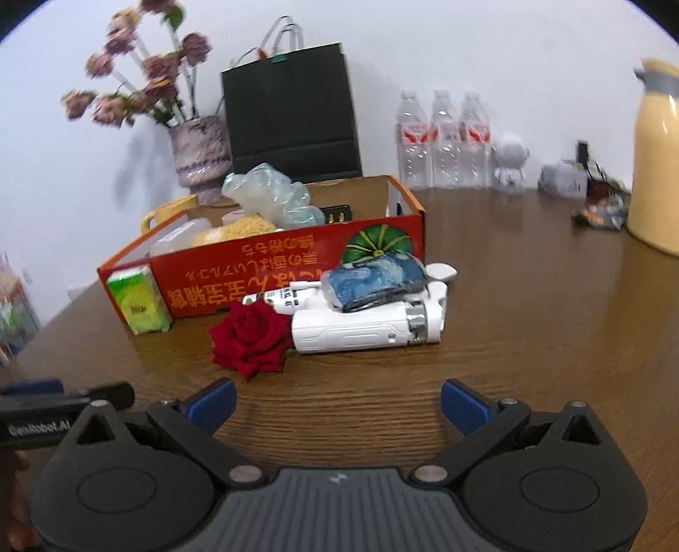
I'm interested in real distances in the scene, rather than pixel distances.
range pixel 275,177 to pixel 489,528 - 34.5 centimetres
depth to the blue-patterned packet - 20.8 centimetres
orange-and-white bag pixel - orange-and-white bag not found
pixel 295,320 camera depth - 21.1 centimetres
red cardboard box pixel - 255,263
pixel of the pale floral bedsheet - not in frame
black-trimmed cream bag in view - no
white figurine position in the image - 509,159
